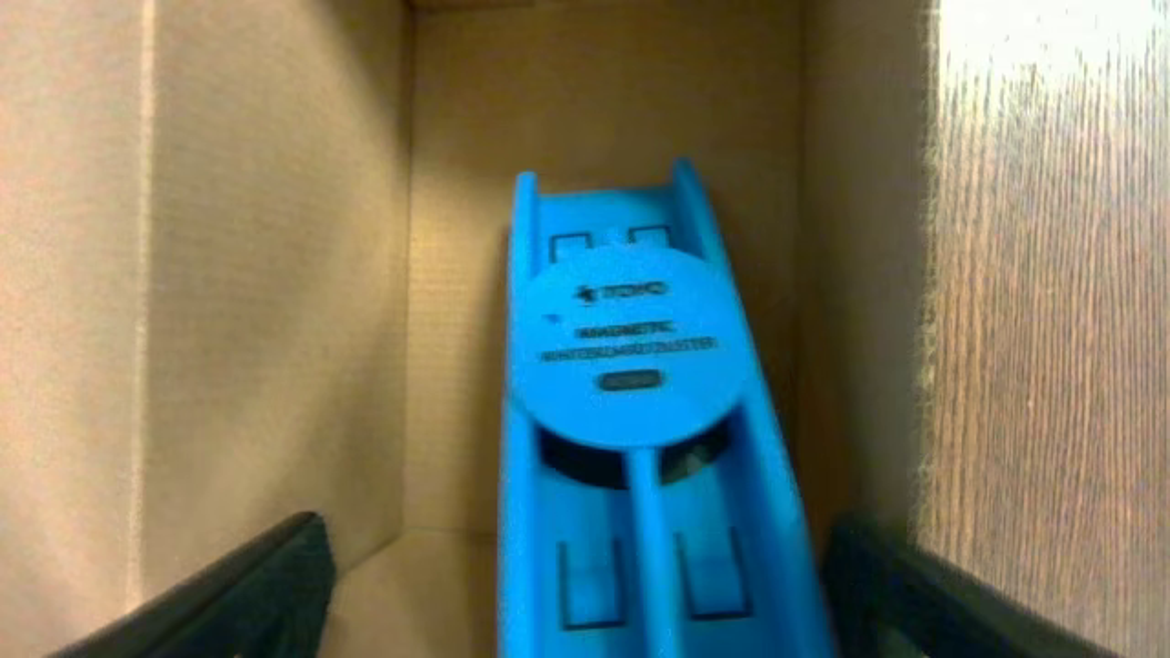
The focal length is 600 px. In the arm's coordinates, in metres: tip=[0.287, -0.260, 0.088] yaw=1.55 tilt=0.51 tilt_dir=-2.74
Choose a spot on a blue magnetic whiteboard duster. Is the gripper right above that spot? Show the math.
Blue magnetic whiteboard duster: at (655, 556)
Where the gripper would land: (593, 522)
Error right in the picture ≈ 0.012 m
Error up in the picture ≈ -0.002 m
Picture right, in the arm's axes = (cos(yaw), sin(yaw)) = (cos(1.55), sin(1.55)) = (0.021, 1.000)
Picture up, in the arm's axes = (-sin(yaw), cos(yaw)) = (-1.000, 0.021)
Move = error right × picture right + error up × picture up = 0.012 × (0.021, 1.000) + (-0.002) × (-1.000, 0.021) = (0.002, 0.012) m
Target = tip + move = (0.287, -0.260) + (0.002, 0.012) = (0.289, -0.248) m
Distance to move = √(0.002² + 0.012²) = 0.012 m
Lined up (within 0.02 m)? 0.012 < 0.02, so yes
